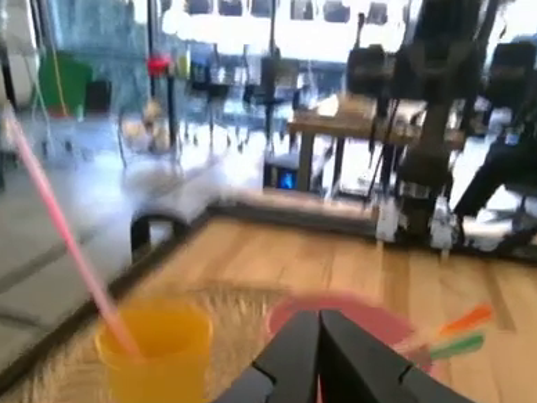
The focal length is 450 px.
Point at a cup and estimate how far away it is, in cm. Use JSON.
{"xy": [157, 378], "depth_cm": 30.4}
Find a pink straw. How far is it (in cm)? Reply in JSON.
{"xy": [119, 334], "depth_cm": 31.7}
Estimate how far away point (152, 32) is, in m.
4.61
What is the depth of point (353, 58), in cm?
50.4
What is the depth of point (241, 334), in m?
0.52
